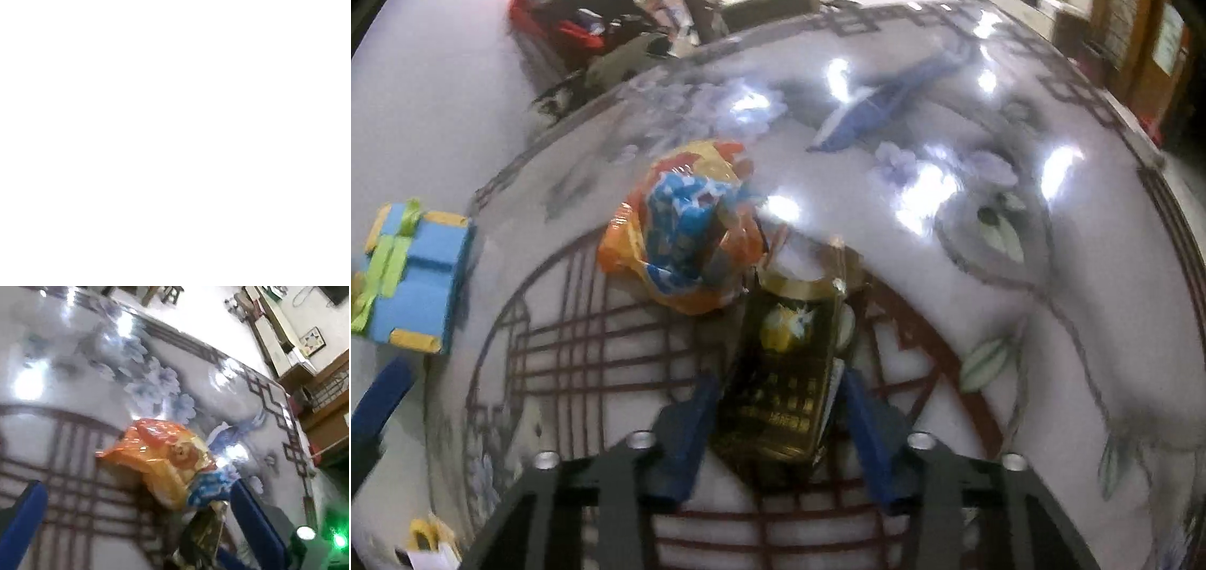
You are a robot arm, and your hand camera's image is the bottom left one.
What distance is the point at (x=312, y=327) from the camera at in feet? 8.7
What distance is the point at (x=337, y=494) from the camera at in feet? 7.6
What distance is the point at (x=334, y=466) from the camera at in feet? 7.9
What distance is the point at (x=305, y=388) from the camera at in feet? 7.9
